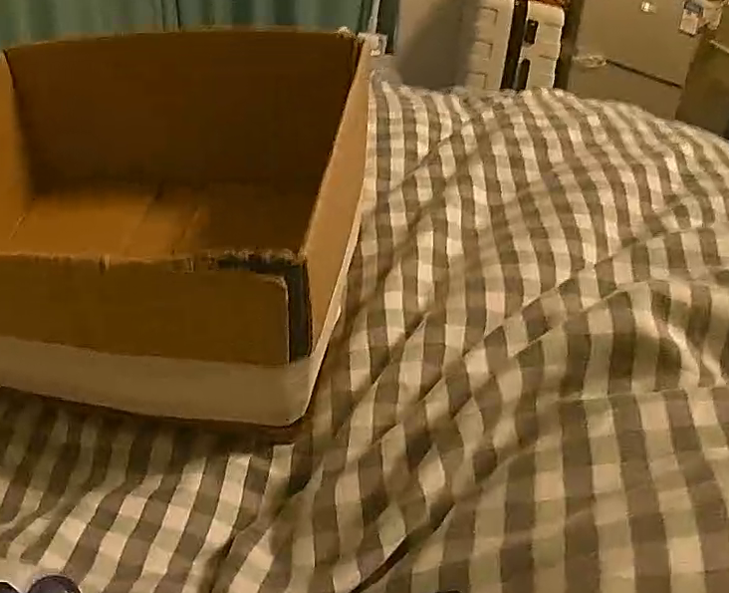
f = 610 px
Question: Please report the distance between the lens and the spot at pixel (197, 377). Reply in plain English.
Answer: Its depth is about 22.5 cm.

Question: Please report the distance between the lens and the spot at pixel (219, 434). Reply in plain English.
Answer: Its depth is about 26.0 cm.

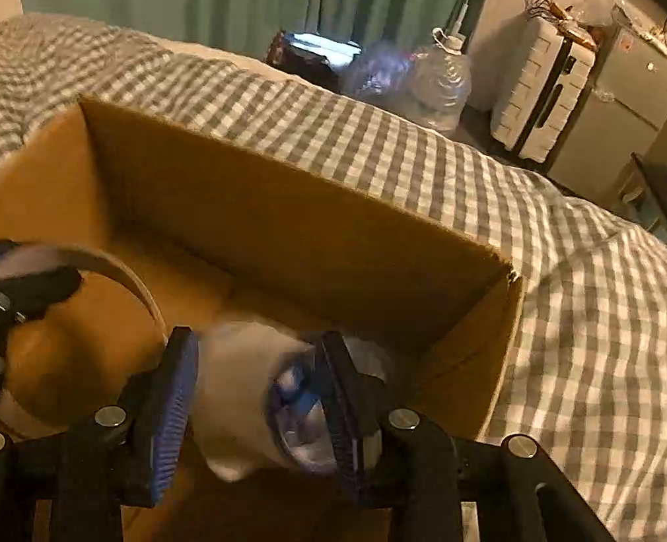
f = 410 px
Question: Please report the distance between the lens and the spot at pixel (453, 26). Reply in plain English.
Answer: Its depth is about 171.3 cm.

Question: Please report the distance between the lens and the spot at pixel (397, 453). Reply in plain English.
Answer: Its depth is about 7.4 cm.

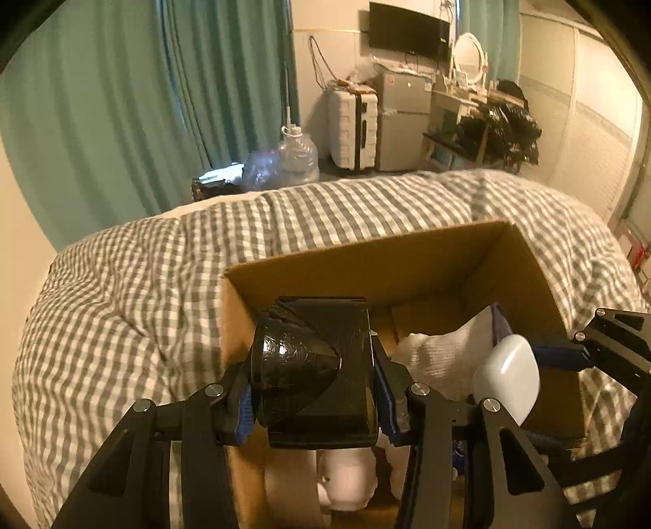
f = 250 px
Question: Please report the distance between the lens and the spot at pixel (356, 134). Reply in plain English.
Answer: Its depth is about 155.8 cm.

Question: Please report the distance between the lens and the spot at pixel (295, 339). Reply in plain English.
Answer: Its depth is about 9.5 cm.

